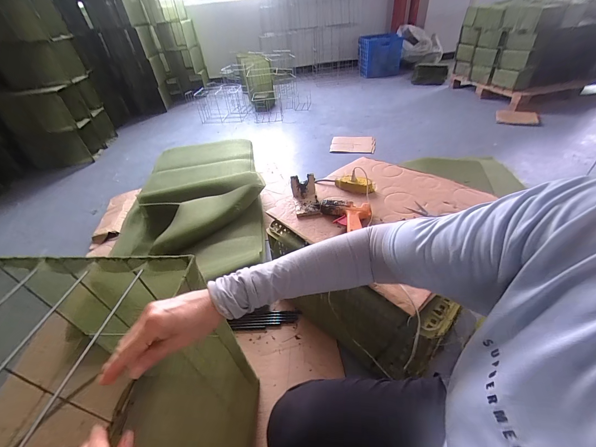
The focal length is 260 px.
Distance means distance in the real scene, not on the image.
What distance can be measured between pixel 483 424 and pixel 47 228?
1.967m

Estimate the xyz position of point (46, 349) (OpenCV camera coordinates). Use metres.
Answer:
(-0.839, 0.421, 0.890)

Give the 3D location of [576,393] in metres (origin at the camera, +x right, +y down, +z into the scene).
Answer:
(0.188, 0.115, 0.178)

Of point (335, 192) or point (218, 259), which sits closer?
point (335, 192)

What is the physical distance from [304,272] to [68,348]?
3.471ft

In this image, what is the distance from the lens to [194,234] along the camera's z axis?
123.6 centimetres

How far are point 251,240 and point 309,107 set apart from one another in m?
1.930

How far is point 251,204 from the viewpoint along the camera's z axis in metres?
1.390

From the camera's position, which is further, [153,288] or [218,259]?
[218,259]

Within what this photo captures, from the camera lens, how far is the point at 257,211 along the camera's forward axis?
4.576 ft

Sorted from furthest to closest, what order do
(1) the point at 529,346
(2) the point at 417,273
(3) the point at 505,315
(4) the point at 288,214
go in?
(4) the point at 288,214 > (2) the point at 417,273 > (3) the point at 505,315 > (1) the point at 529,346

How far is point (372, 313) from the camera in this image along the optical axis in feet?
2.311

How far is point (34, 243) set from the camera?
1401 mm

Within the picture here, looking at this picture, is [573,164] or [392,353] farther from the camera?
[573,164]

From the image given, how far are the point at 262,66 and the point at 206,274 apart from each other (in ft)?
7.397

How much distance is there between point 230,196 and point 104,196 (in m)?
0.997

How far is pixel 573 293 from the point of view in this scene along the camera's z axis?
18.6 cm

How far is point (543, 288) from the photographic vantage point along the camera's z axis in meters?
0.201

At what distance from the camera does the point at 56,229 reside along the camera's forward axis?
143.1 cm

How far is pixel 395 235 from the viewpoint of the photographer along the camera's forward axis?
0.330 meters

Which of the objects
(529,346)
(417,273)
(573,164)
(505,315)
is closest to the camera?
(529,346)

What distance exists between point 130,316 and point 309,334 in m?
0.547

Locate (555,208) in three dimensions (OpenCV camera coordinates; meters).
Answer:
(0.201, -0.012, 0.205)
